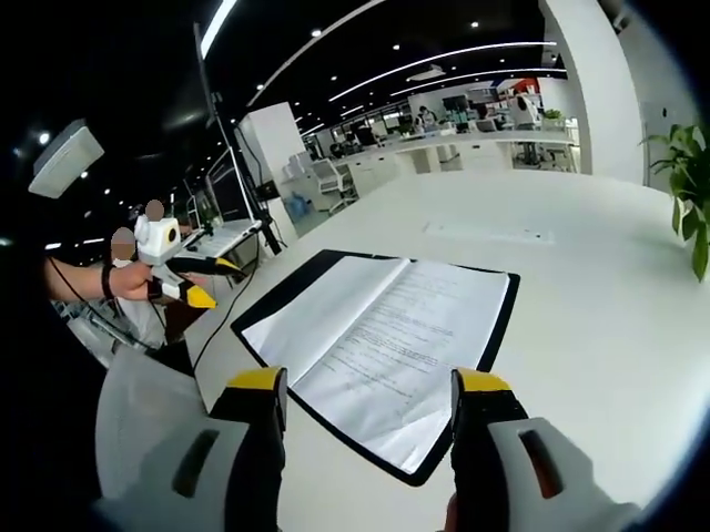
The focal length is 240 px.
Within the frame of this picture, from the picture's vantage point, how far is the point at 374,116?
4.891 m

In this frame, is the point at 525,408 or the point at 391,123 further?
the point at 391,123

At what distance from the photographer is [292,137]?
4.098m

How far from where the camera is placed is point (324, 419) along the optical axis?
226 millimetres

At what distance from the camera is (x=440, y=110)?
14.622 feet

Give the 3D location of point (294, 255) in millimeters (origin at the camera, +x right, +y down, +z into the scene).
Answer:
(-208, -46, 677)

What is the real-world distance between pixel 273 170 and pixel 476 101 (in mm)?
4360

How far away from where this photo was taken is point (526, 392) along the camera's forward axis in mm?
173

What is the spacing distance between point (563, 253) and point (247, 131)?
507.6 centimetres

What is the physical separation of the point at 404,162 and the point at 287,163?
8.478ft

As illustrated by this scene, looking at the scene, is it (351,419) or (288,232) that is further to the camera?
(288,232)

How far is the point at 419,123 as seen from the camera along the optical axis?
180.24 inches

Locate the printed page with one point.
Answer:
(411, 334)

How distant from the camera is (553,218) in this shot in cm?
40.3

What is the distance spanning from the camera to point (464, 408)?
0.075 meters

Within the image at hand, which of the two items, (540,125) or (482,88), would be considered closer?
(540,125)

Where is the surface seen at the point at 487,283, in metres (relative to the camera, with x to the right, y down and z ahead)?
(0.186, 0.019, 0.320)

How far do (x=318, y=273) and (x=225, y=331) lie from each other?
25.8 cm
